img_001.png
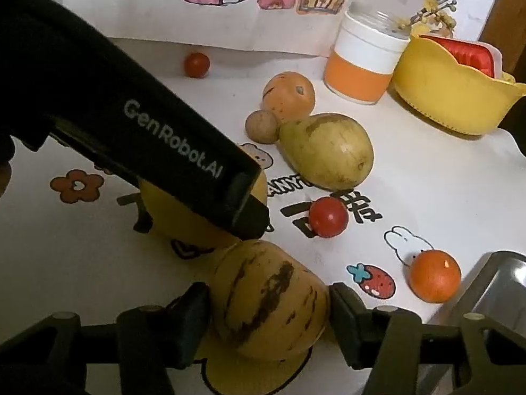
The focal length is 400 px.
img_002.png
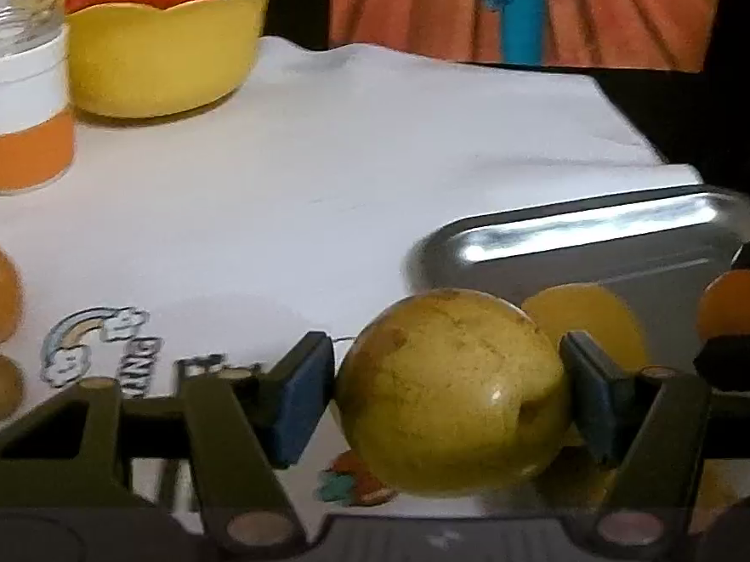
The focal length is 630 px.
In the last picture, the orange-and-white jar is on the left.
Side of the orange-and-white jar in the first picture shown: right.
